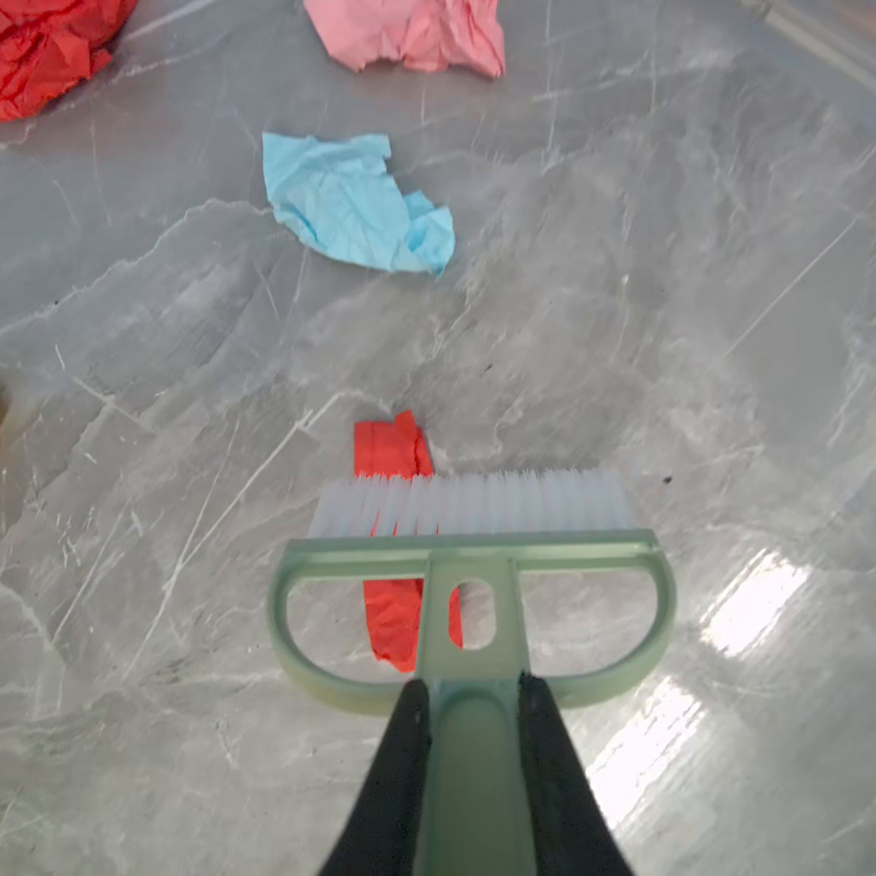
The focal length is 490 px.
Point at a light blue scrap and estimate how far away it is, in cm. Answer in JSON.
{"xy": [333, 190], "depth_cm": 19.8}
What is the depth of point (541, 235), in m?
0.20
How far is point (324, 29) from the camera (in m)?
0.21
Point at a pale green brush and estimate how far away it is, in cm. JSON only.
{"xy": [474, 831], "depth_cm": 6.2}
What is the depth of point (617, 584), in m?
0.19
